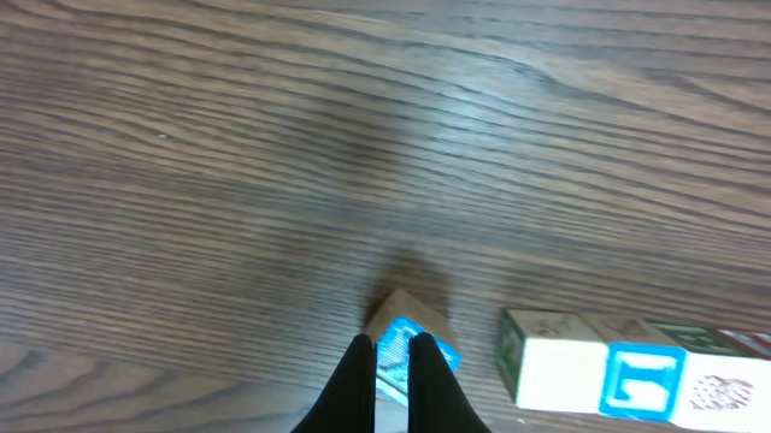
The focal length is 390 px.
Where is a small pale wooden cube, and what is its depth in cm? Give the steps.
Location: (552, 350)
Edge pixels: (548, 409), (555, 313)
Apparent span = sqrt((555 - 548)^2 + (409 - 313)^2) = 96 px
Real span: about 3.8 cm
Depth = focal length * real span / apparent span = 390 * 3.8 / 96 = 15.4 cm
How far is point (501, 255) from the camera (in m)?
0.169
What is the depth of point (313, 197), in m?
0.165
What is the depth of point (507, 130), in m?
0.161
